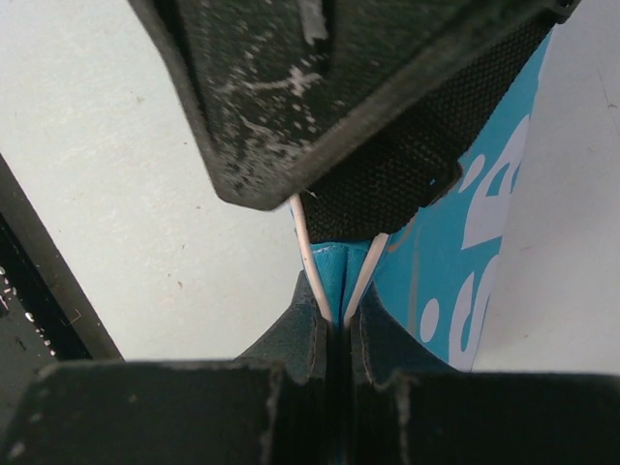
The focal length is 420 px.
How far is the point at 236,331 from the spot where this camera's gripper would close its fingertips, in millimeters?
163

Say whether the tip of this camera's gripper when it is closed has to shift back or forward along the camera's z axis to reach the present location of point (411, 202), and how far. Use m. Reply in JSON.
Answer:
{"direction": "back", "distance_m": 0.059}

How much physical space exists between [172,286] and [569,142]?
0.992ft

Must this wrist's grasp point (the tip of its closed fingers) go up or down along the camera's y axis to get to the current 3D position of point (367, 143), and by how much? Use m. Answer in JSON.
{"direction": "up", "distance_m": 0.036}

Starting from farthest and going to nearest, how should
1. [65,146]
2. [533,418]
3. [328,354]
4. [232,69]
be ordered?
[65,146]
[328,354]
[232,69]
[533,418]

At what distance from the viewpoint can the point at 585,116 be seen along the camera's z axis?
0.29 metres

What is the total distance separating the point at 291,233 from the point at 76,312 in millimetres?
151

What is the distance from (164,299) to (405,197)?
0.23 m

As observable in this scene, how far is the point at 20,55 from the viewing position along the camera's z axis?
10.27 inches

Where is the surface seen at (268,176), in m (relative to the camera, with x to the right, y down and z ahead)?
(-0.007, -0.010, 0.072)

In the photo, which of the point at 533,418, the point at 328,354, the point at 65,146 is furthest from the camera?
the point at 65,146

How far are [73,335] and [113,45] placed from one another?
0.620 ft

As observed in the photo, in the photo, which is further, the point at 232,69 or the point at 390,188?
the point at 390,188

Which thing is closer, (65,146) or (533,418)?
(533,418)

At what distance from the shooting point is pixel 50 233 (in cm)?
27.5

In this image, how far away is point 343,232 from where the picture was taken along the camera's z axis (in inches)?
3.76

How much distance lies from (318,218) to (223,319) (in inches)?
8.35

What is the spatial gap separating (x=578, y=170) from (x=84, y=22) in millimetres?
350

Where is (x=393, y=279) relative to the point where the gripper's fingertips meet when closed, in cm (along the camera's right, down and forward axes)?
(2.2, 0.1, 1.1)

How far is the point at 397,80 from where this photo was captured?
5.1cm

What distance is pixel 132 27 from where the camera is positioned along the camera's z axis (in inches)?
10.37

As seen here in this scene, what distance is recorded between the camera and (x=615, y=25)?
288 millimetres

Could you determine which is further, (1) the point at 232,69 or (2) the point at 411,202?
(2) the point at 411,202

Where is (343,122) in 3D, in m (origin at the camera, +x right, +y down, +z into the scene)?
(0.005, -0.015, 0.058)

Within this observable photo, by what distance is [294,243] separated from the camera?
288mm

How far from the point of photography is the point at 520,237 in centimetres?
30.2

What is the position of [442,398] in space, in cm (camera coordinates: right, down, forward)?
(1.0, 1.3, 3.1)
